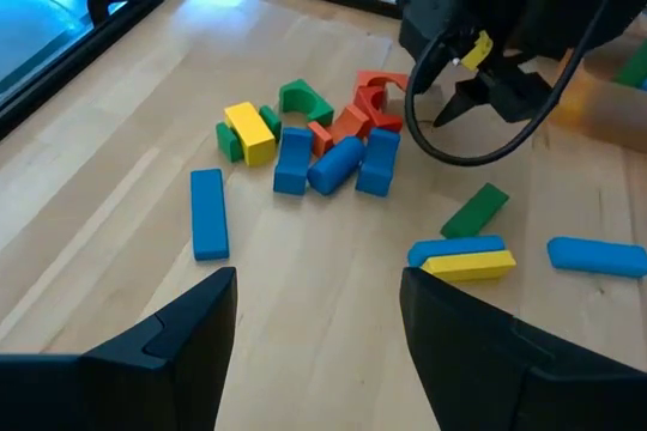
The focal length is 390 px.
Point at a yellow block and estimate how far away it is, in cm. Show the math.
Pixel: (242, 117)
Edges: (237, 105), (265, 161)
Span in the image = √((265 − 237)² + (161 − 105)²) = 63 px
True span ≈ 6.7 cm
Distance from the camera = focal length × true span / span in the image = 390 × 6.7 / 63 = 41.5 cm
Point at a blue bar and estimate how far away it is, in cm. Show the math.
Pixel: (575, 253)
Edges: (597, 272), (601, 242)
Span in the image = √((601 − 597)² + (272 − 242)²) = 30 px
True span ≈ 2.7 cm
Distance from the camera = focal length × true span / span in the image = 390 × 2.7 / 30 = 35.1 cm
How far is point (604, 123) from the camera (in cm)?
41.8
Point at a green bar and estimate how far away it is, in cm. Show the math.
Pixel: (464, 226)
Edges: (464, 205), (484, 225)
Span in the image = √((484 − 464)² + (225 − 205)²) = 28 px
True span ≈ 2.5 cm
Distance from the camera = focal length × true span / span in the image = 390 × 2.5 / 28 = 34.8 cm
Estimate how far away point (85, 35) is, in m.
0.482
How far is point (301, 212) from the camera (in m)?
0.365
